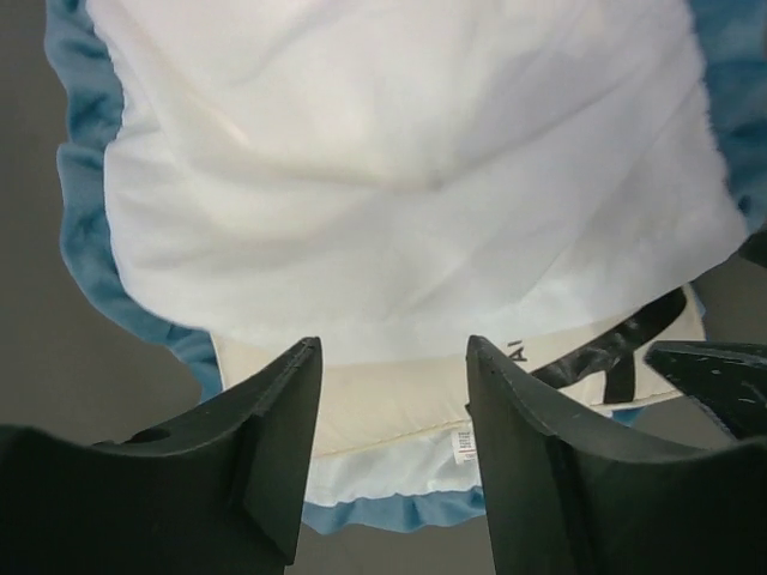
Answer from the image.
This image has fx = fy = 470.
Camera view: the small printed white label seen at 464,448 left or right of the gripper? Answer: right
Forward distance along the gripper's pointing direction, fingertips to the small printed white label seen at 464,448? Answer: 2.4cm
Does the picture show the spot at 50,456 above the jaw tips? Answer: no
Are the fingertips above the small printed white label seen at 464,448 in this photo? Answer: yes
